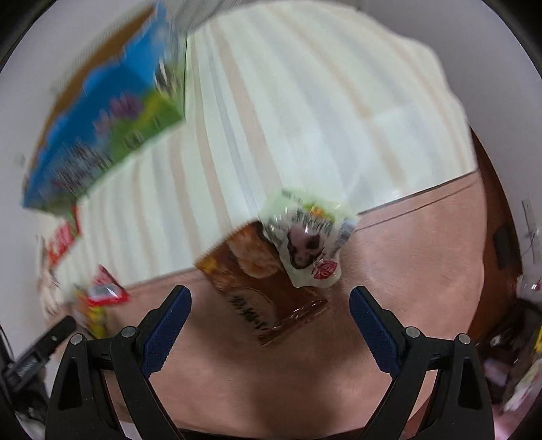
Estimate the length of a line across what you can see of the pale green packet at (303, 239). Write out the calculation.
Actual span ≈ 5.1 cm
Endpoints: (263, 227), (339, 251)
Span in the image = √((339 - 263)² + (251 - 227)²) = 80 px
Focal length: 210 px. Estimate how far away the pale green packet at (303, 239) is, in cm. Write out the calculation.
Depth = focal length × actual span / span in the image = 210 × 5.1 / 80 = 13.4 cm
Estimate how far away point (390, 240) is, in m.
0.13
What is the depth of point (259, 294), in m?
0.14
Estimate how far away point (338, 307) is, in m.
0.14
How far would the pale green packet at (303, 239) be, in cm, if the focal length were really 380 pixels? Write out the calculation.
Depth = focal length × actual span / span in the image = 380 × 5.1 / 80 = 24.2 cm
